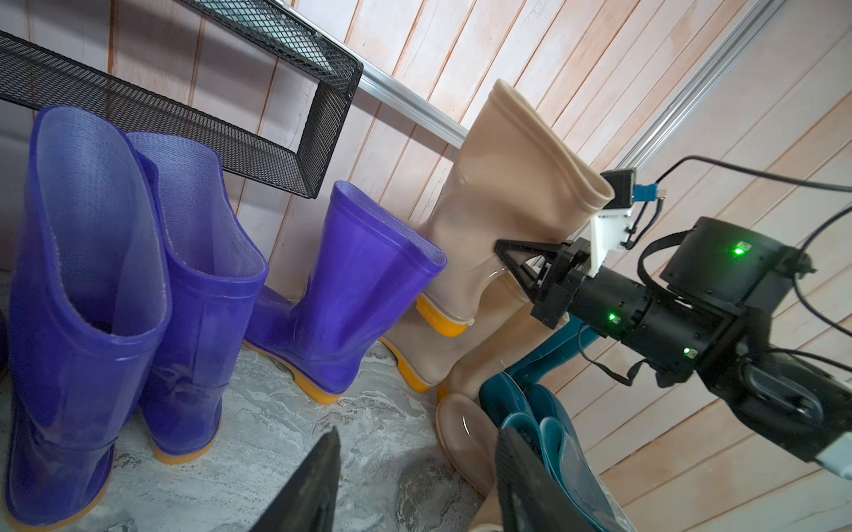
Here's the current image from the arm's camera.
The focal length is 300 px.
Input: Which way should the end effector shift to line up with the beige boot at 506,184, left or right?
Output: Right.
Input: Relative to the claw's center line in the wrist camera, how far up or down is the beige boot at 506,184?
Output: Up 1.1 inches.
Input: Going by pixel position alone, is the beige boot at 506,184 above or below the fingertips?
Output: Above.
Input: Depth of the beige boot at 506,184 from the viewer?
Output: 11.6 inches.
